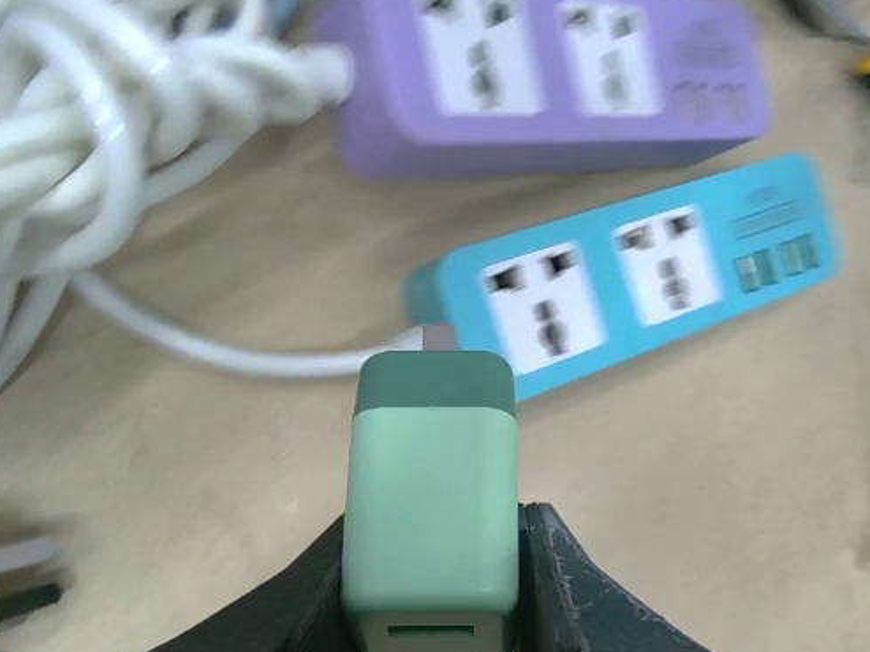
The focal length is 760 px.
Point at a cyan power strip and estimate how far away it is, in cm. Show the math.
Position in the image: (583, 289)
Edges: (602, 208), (646, 351)
Size in pixels = √((646 - 602)² + (351 - 208)²) = 150 px
Physical size ≈ 4.8 cm
Depth = focal length · physical size / size in pixels = 760 · 4.8 / 150 = 24.3 cm
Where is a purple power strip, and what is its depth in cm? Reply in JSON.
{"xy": [536, 73], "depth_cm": 20.7}
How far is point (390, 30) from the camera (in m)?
0.180
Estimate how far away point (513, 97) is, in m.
0.201
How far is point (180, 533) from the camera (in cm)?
21.3
